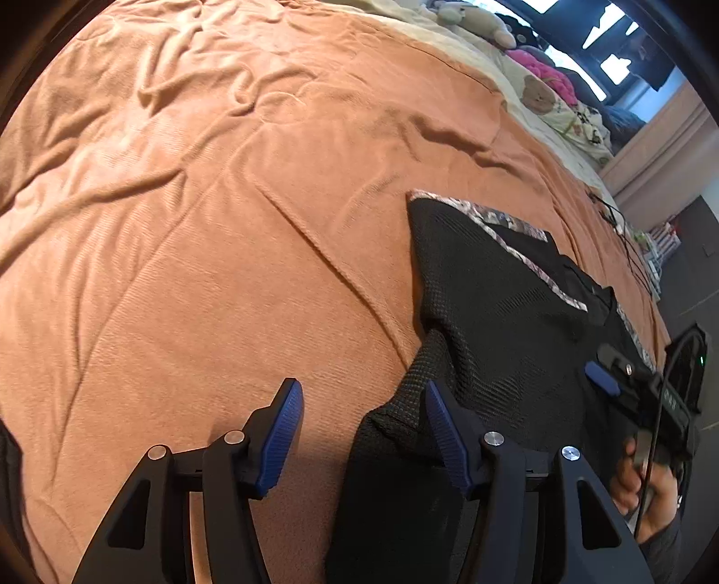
### Judge whether the orange bedspread at x=225, y=202 lies more than 8 centimeters away from the camera.
yes

### Where along the depth axis is the small black knit garment at x=485, y=310, counting from the camera? A rough figure will do.
16 centimeters

### How far does the orange bedspread at x=225, y=202 sit from the small black knit garment at x=485, y=310? A rough figure will do.
18 centimeters

### Which is the more faraway one, the spot at x=258, y=203 or the spot at x=187, y=416?
the spot at x=258, y=203

### Tell me how much more distant the spot at x=361, y=169 is than the spot at x=469, y=299. A rough figure will do.
4 centimeters

